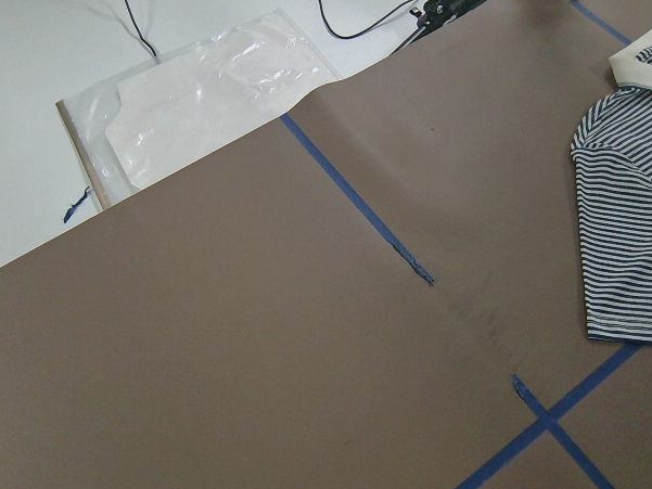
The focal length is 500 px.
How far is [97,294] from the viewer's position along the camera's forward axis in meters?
0.475

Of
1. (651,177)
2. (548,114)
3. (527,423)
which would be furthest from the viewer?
(548,114)

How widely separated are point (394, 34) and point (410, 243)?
0.431 meters

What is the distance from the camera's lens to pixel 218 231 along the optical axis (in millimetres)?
501

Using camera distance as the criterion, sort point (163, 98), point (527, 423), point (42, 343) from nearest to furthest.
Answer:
point (527, 423) < point (42, 343) < point (163, 98)

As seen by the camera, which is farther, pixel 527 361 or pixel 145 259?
pixel 145 259

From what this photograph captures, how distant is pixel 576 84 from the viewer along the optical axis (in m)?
0.576

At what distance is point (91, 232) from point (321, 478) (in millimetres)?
322

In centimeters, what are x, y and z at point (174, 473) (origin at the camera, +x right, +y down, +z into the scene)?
(-12.0, 18.2, 40.1)

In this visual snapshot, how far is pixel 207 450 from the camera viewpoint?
408 millimetres

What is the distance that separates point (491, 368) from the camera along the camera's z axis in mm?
429

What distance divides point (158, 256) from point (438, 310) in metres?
0.271

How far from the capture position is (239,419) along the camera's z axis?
1.370ft

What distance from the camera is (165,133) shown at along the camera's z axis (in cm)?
69.1

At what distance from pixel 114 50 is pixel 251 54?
21.2 cm

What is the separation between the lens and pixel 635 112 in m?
0.549

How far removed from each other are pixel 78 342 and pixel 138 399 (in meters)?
0.081

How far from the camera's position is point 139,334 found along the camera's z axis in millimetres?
455

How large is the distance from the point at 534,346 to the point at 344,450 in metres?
0.185

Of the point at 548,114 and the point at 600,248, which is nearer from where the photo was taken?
the point at 600,248

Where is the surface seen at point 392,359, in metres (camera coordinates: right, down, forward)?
(0.057, 0.099, 0.436)

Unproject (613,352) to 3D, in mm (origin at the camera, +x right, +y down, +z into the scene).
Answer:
(247, 93, 431)
